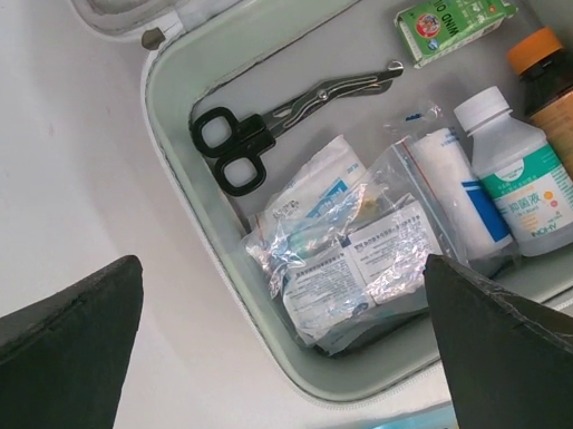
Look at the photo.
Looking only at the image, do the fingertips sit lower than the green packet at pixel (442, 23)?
yes
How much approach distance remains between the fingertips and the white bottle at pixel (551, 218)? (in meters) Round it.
0.08
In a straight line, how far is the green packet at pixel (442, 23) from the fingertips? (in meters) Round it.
0.22
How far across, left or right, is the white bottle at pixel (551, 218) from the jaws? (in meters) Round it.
0.15 to the right
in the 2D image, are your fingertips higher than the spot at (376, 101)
no
